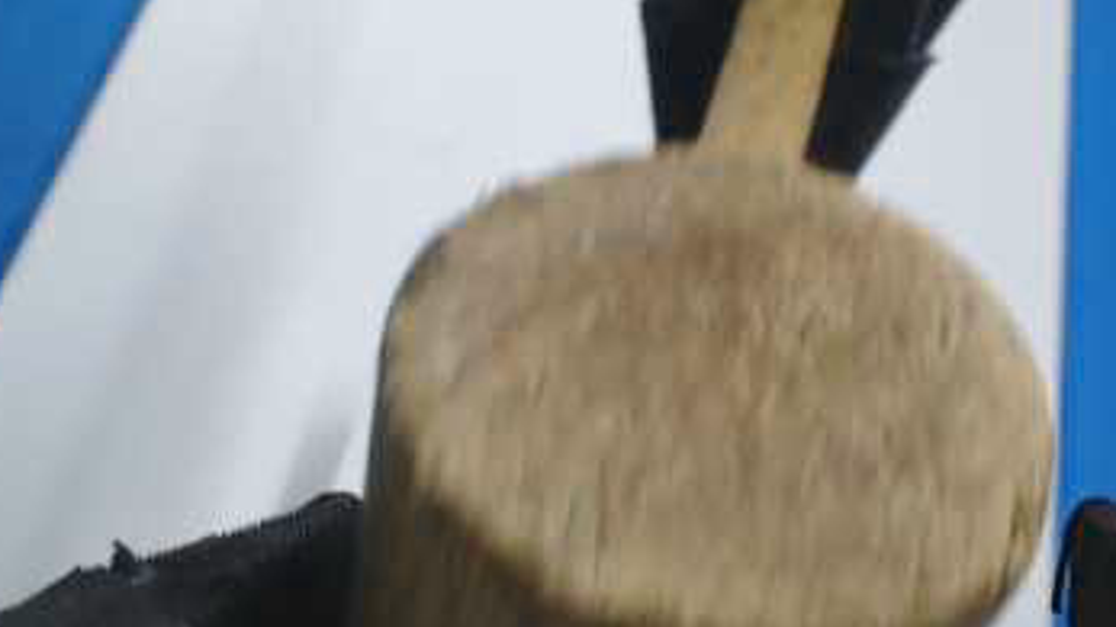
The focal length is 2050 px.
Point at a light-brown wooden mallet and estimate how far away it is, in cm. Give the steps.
Location: (712, 467)
Edge pixels: (367, 501), (1019, 575)
Size in pixels = √((1019 − 367)² + (575 − 501)²) = 656 px
Actual size ≈ 3.7 cm
Depth = focal length × actual size / size in pixels = 2050 × 3.7 / 656 = 11.6 cm
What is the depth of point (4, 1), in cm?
49.0
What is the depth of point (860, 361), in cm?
11.6
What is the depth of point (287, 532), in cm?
15.1
